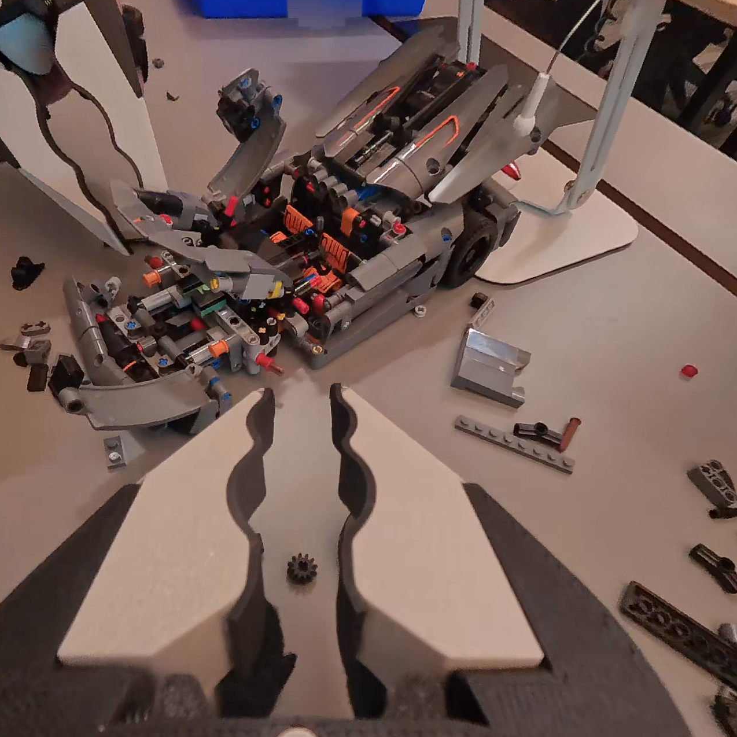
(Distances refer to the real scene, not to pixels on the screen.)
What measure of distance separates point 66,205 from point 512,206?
0.873 ft

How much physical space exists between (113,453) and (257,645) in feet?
0.563

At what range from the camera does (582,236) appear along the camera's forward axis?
15.79 inches

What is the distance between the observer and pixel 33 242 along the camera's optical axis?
288 millimetres

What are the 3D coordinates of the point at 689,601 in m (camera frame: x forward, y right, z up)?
(0.225, 0.145, -0.110)

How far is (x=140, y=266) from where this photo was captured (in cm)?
29.4

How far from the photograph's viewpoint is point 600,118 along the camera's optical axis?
0.339 meters

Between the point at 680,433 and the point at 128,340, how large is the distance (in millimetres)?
314

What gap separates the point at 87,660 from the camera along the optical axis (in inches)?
2.06

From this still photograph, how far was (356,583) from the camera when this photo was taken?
69 millimetres

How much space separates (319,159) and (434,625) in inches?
11.50

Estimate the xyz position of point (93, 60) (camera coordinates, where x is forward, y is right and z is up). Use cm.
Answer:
(23.4, -13.6, 14.7)

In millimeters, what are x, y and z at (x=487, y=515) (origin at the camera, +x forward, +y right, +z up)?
(88, 21, -28)

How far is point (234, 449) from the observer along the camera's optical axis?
0.098m

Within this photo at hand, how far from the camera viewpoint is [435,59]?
0.305m

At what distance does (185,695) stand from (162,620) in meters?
0.013

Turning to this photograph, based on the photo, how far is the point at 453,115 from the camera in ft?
0.954
